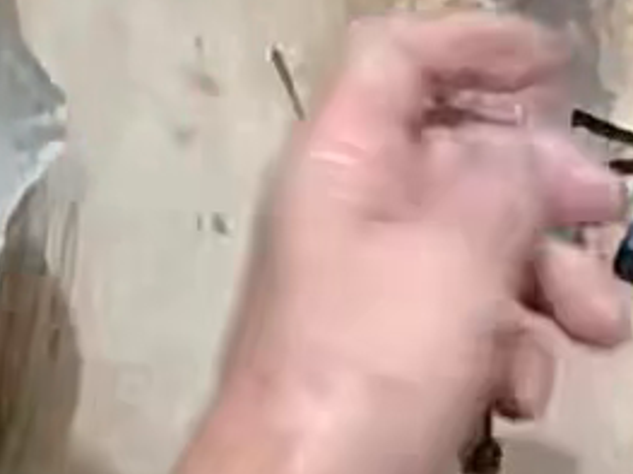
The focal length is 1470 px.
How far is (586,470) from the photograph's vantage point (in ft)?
1.48

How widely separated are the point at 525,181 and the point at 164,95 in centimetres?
21.0

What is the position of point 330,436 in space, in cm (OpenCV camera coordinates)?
(0.2, 3.3, 24.7)

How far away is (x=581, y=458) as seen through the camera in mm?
452

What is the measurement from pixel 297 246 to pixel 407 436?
45 mm

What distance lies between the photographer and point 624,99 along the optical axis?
1.644 ft

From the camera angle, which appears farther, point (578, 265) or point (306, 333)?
point (578, 265)

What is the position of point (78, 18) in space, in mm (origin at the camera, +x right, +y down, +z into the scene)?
(-83, -76, 508)

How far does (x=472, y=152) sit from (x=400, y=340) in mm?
77

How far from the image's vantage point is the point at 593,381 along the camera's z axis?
1.520 ft

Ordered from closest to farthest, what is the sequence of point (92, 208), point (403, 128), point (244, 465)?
point (244, 465), point (403, 128), point (92, 208)

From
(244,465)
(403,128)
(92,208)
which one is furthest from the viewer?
(92,208)

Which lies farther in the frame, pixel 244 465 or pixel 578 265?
pixel 578 265

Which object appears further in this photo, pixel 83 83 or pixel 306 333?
pixel 83 83

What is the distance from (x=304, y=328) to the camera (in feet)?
0.86

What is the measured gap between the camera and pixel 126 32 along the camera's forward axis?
508 mm

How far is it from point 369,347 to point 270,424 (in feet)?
0.07

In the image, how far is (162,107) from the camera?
1.633ft

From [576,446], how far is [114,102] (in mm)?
190

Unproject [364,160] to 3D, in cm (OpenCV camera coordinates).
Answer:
(0.9, -1.5, 28.3)

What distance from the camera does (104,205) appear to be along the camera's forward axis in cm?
48.2

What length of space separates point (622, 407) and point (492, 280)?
0.21m

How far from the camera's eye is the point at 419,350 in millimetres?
253
